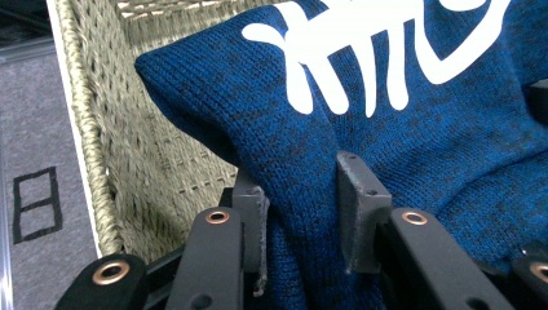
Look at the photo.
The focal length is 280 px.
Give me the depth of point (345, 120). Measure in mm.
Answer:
99 millimetres.
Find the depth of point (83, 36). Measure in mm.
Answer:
144 millimetres.
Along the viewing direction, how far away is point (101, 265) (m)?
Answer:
0.06 metres.
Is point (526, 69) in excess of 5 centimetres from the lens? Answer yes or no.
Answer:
Yes.
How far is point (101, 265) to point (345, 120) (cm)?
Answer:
8 centimetres.
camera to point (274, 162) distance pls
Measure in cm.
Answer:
8 centimetres.
